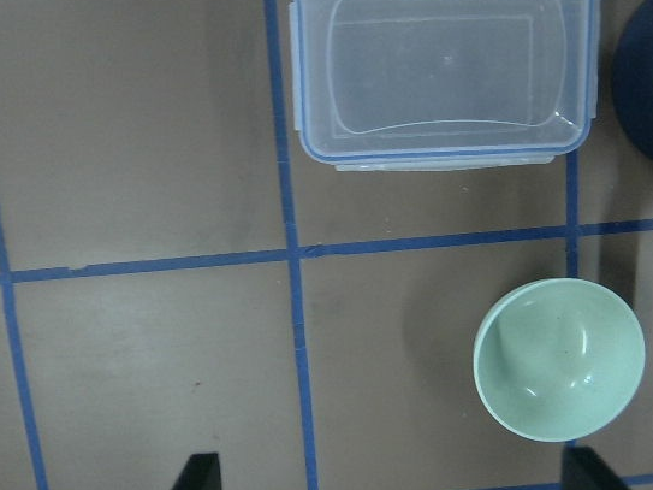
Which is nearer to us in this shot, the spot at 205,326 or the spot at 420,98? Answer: It's the spot at 420,98.
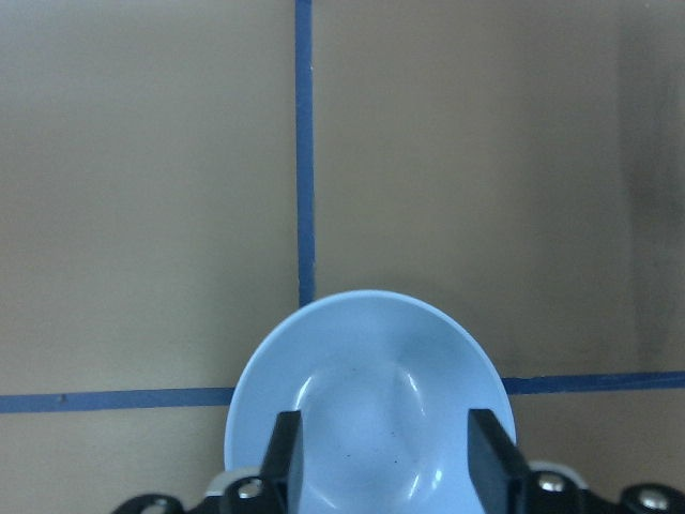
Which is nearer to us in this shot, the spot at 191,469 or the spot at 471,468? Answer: It's the spot at 471,468.
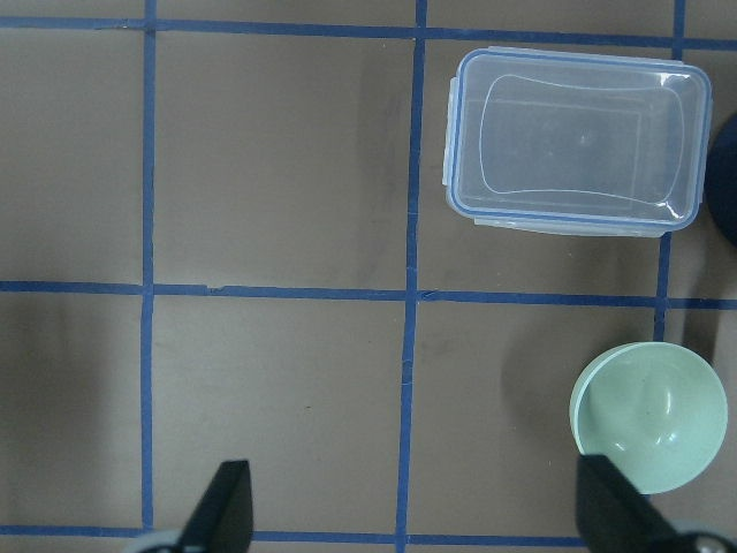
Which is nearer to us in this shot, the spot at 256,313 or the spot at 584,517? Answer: It's the spot at 584,517.
